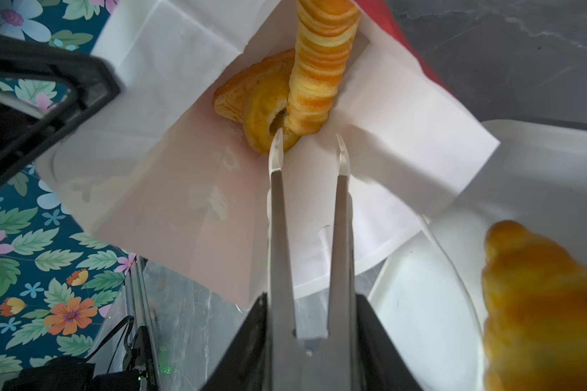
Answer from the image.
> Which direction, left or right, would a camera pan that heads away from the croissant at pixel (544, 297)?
left
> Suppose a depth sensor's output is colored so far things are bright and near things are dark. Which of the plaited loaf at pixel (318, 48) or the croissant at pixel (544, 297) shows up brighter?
the plaited loaf
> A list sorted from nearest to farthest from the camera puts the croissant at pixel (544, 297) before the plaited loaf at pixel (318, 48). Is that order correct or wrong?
correct
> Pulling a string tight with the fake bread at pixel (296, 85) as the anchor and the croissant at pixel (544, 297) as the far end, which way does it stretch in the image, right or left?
right
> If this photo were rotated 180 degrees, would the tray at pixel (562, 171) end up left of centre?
yes
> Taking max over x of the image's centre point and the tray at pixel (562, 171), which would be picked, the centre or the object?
the object
